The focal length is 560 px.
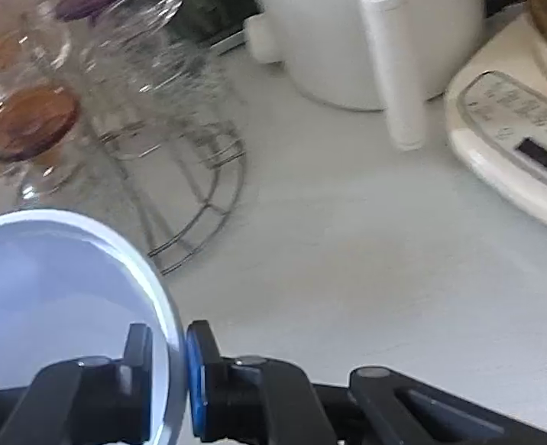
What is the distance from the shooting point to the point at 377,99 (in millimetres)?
387

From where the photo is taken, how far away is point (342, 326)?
0.310 metres

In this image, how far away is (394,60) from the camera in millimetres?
295

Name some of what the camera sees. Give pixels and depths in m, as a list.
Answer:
- bench (347,218): 0.353 m

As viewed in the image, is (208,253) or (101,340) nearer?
(101,340)

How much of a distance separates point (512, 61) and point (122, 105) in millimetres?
260

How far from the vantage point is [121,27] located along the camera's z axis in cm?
32.3

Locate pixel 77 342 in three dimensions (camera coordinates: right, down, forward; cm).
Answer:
(-6.3, 4.0, 17.4)

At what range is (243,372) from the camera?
0.102 m

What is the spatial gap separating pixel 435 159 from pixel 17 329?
279 mm

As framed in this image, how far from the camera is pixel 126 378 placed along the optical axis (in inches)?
3.92

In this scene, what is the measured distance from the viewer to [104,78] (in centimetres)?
33.0

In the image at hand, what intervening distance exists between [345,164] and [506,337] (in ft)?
0.529

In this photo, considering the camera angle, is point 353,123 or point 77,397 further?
point 353,123

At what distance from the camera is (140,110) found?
34.2 cm

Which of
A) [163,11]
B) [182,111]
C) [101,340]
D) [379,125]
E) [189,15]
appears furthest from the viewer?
[189,15]

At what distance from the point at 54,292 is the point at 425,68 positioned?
273 millimetres

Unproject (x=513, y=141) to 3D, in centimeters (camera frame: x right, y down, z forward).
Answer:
(14.3, -4.5, 30.8)
